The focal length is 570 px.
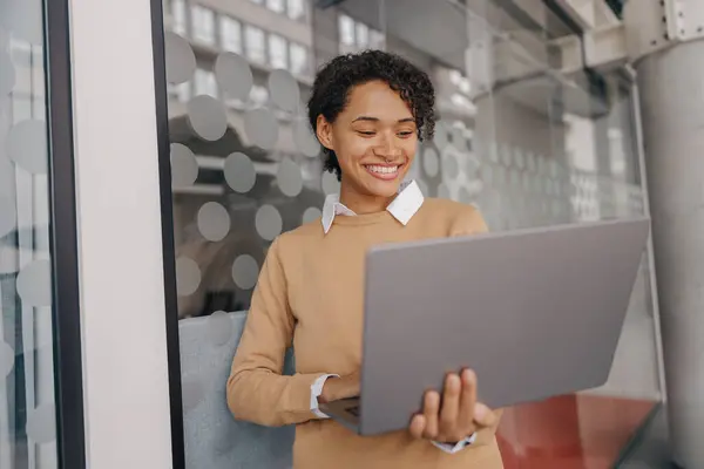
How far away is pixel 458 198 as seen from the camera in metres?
2.13

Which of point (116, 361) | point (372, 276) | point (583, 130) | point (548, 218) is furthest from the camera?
point (583, 130)

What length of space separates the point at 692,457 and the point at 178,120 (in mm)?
2668

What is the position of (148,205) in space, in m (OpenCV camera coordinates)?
(-0.38, -0.05, 1.08)

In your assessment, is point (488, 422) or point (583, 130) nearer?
point (488, 422)

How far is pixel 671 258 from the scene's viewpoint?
261cm

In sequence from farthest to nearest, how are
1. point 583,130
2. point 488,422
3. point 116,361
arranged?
point 583,130
point 116,361
point 488,422

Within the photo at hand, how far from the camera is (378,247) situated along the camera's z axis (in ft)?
2.23

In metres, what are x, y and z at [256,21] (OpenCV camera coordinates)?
(-0.23, -0.51, 1.38)

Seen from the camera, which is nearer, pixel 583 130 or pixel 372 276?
pixel 372 276

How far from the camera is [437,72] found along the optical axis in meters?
2.09

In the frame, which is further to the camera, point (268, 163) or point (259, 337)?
point (268, 163)

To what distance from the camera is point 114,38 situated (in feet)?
3.43

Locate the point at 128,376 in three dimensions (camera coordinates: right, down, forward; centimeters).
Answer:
(-40, 26, 103)

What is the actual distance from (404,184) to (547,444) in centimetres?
189

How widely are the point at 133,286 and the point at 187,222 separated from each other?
185 millimetres

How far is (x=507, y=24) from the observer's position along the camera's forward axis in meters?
2.60

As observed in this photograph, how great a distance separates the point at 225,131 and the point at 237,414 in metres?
0.60

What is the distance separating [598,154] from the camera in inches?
135

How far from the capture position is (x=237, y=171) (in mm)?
1286

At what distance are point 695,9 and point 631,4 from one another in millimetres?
376

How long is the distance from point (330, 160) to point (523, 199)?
5.05ft

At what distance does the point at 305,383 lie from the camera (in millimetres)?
934
